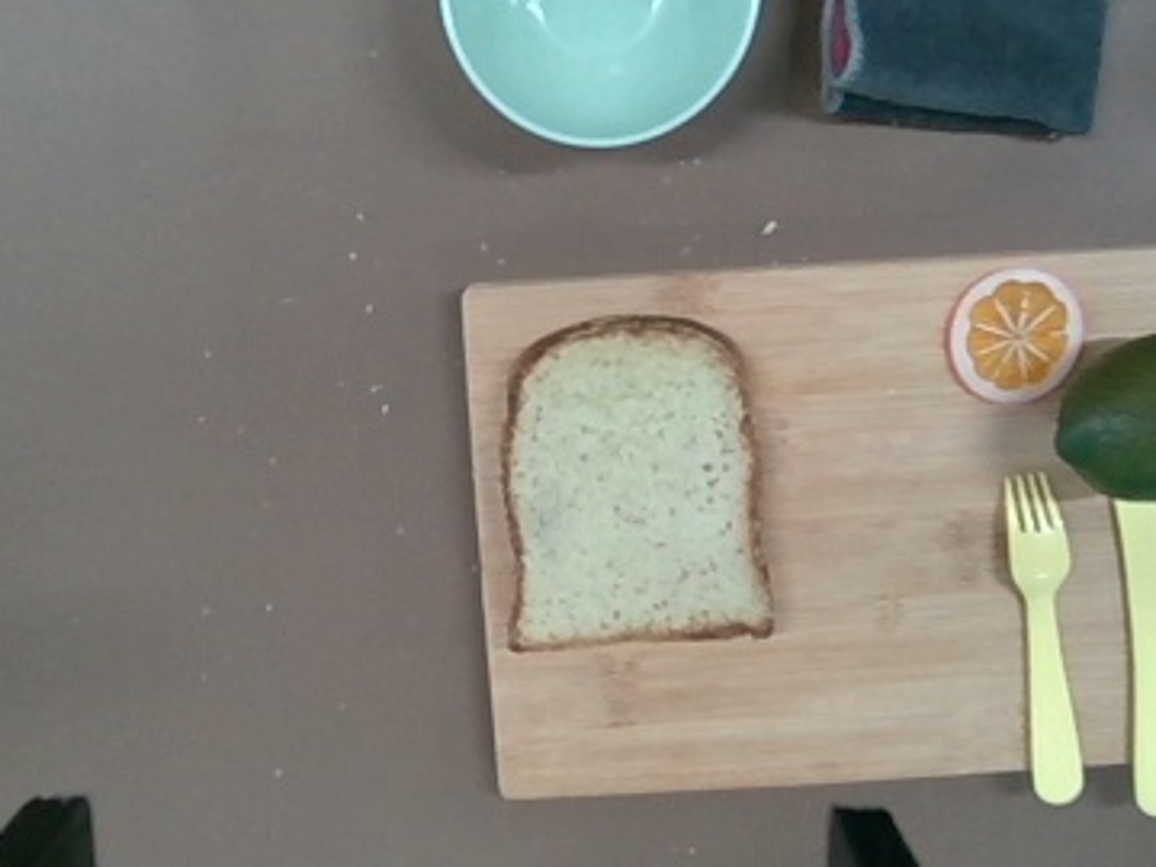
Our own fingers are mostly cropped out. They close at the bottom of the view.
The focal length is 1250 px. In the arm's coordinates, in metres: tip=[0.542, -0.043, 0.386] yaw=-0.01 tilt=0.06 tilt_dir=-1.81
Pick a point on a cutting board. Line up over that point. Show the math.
Cutting board: pixel (884, 675)
Going straight down, the gripper lands at: (532, 371)
Error right in the image ≈ 0.157 m
Error up in the image ≈ -0.141 m
Image right, in the arm's axes = (cos(yaw), sin(yaw)) = (cos(-0.01), sin(-0.01)) = (1.000, -0.010)
Image up, in the arm's axes = (-sin(yaw), cos(yaw)) = (0.010, 1.000)
Move = error right × image right + error up × image up = 0.157 × (1.000, -0.010) + (-0.141) × (0.010, 1.000) = (0.156, -0.143) m
Goal = tip + move = (0.542, -0.043) + (0.156, -0.143) = (0.698, -0.186) m
Distance to move = √(0.156² + (-0.143)²) = 0.212 m
Already lined up (within 0.02 m)? 0.212 ≥ 0.02, so no
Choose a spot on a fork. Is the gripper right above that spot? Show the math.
Fork: pixel (1042, 557)
Going straight down, the gripper lands at: (532, 371)
Error right in the image ≈ 0.220 m
Error up in the image ≈ -0.082 m
Image right, in the arm's axes = (cos(yaw), sin(yaw)) = (cos(-0.01), sin(-0.01)) = (1.000, -0.010)
Image up, in the arm's axes = (-sin(yaw), cos(yaw)) = (0.010, 1.000)
Move = error right × image right + error up × image up = 0.220 × (1.000, -0.010) + (-0.082) × (0.010, 1.000) = (0.219, -0.084) m
Goal = tip + move = (0.542, -0.043) + (0.219, -0.084) = (0.761, -0.127) m
Distance to move = √(0.219² + (-0.084)²) = 0.235 m
Lined up (within 0.02 m)? 0.235 ≥ 0.02, so no
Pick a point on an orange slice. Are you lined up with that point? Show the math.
Orange slice: pixel (1013, 332)
Going straight down, the gripper lands at: (532, 371)
Error right in the image ≈ 0.203 m
Error up in the image ≈ 0.016 m
Image right, in the arm's axes = (cos(yaw), sin(yaw)) = (cos(-0.01), sin(-0.01)) = (1.000, -0.010)
Image up, in the arm's axes = (-sin(yaw), cos(yaw)) = (0.010, 1.000)
Move = error right × image right + error up × image up = 0.203 × (1.000, -0.010) + 0.016 × (0.010, 1.000) = (0.203, 0.014) m
Goal = tip + move = (0.542, -0.043) + (0.203, 0.014) = (0.745, -0.029) m
Distance to move = √(0.203² + 0.014²) = 0.203 m
Lined up (within 0.02 m)? 0.203 ≥ 0.02, so no
